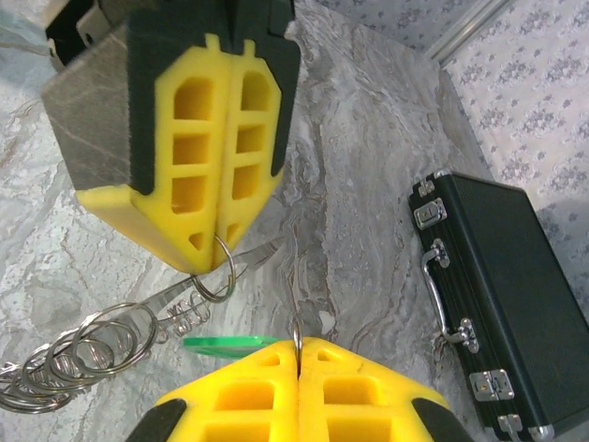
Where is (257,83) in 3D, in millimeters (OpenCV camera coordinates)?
(-10, -38, 100)

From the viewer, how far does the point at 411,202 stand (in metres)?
0.47

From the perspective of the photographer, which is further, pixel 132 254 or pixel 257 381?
pixel 132 254

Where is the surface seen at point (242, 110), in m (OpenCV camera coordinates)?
(-0.015, -0.032, 0.105)

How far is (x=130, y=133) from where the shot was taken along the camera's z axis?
0.249 feet

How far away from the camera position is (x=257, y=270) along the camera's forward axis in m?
0.33

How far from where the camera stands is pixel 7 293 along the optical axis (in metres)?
0.23

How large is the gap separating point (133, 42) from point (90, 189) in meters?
0.04

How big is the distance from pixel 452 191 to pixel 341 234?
148 millimetres

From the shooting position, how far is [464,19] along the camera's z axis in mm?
725

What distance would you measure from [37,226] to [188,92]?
0.759 ft

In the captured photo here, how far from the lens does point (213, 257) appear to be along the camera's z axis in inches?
4.28

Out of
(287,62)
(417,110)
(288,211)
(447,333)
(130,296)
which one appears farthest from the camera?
(417,110)

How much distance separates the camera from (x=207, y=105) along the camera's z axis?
0.09 m

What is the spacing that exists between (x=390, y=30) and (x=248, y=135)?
2.473 feet

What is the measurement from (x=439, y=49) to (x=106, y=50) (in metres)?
0.85

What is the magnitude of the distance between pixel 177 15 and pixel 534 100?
0.73 metres

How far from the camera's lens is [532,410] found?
1.107 feet

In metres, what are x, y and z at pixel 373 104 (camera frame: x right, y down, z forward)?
(0.120, -0.178, 0.557)

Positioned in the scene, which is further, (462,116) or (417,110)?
(462,116)

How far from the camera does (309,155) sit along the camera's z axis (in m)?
0.43

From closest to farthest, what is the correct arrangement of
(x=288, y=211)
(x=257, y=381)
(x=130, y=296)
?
1. (x=257, y=381)
2. (x=130, y=296)
3. (x=288, y=211)

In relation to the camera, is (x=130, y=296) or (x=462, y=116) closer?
(x=130, y=296)
